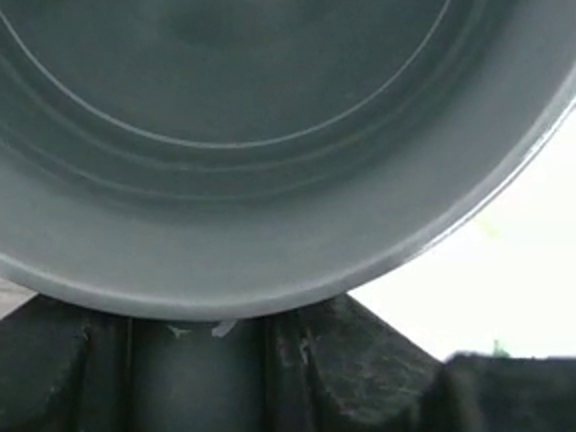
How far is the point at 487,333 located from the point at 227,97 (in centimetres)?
8.9

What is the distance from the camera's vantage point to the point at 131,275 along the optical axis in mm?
95

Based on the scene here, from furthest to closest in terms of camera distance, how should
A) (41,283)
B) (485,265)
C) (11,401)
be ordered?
(485,265)
(41,283)
(11,401)

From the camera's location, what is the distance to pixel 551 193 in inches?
7.07

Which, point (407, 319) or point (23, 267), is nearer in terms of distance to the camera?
point (23, 267)

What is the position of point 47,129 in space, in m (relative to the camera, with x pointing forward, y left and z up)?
(0.116, 0.033, 0.012)

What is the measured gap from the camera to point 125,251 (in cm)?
9.8

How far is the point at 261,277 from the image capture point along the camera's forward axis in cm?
9.5

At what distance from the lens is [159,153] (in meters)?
0.125

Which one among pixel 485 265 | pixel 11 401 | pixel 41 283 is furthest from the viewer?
pixel 485 265

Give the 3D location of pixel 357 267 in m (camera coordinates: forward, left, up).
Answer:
(0.093, -0.007, -0.005)

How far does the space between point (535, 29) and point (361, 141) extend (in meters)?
0.029

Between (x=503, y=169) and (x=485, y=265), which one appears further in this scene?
(x=485, y=265)

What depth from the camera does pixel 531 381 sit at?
3.6 cm

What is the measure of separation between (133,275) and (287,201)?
0.074 feet

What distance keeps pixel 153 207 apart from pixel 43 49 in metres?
0.034

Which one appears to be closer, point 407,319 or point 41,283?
point 41,283

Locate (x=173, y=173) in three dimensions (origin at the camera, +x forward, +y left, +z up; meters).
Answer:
(0.121, 0.016, 0.006)

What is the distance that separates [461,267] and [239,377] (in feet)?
0.295

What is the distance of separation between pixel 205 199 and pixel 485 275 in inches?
3.46

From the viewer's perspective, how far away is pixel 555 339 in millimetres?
190

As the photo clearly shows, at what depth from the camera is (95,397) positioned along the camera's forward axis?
0.081 m

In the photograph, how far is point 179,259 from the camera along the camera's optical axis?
98 millimetres
